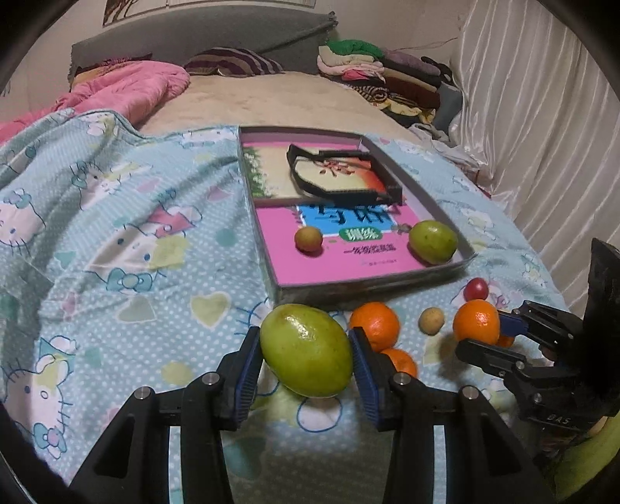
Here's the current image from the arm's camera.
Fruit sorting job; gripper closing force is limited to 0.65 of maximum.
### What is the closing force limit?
0.65 of maximum

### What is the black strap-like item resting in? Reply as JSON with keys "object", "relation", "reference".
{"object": "black strap-like item", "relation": "in", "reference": "rectangular tray"}

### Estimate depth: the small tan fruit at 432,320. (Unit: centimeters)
Estimated at 17.6 cm.

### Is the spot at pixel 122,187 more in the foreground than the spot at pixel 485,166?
Yes.

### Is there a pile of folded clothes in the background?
Yes, folded clothes are stacked at the back right.

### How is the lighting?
Dim indoor light

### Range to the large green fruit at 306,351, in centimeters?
Looks like 9.6 cm.

